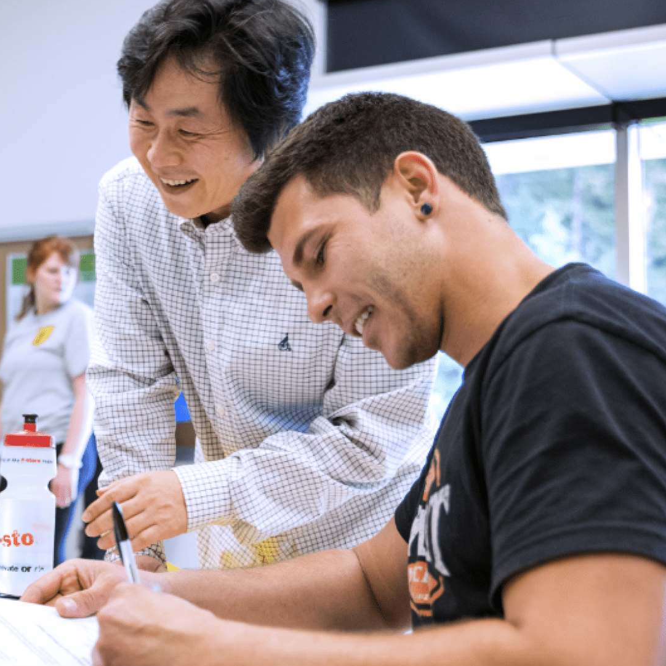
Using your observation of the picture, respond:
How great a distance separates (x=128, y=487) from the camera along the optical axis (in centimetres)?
114

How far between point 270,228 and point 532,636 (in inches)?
23.0

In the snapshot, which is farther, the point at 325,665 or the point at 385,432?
the point at 385,432

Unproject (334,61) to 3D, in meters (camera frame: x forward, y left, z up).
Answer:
(3.73, -0.01, 1.06)

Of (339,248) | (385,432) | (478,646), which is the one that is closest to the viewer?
(478,646)

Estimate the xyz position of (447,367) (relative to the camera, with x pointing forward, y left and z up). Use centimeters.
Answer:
(376, -44, -13)

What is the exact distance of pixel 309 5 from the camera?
3762mm

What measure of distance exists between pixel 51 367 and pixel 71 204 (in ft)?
3.05

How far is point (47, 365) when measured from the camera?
12.2 ft

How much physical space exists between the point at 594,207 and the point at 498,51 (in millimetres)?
742

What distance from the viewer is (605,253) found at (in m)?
3.58

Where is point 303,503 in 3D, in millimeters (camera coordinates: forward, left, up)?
(1322, 39, -230)

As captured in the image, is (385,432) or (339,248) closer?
(339,248)

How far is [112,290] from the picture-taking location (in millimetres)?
1554

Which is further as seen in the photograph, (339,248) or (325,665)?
(339,248)

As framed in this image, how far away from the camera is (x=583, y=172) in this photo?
364cm

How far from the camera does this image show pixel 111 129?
4.22 m

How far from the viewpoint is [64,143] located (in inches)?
172

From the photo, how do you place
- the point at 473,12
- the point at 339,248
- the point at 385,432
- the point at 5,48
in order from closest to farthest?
the point at 339,248 → the point at 385,432 → the point at 473,12 → the point at 5,48

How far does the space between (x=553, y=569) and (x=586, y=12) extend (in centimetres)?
300

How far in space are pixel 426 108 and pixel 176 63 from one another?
509 millimetres

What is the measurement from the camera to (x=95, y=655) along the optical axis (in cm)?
81

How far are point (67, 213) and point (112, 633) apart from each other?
149 inches
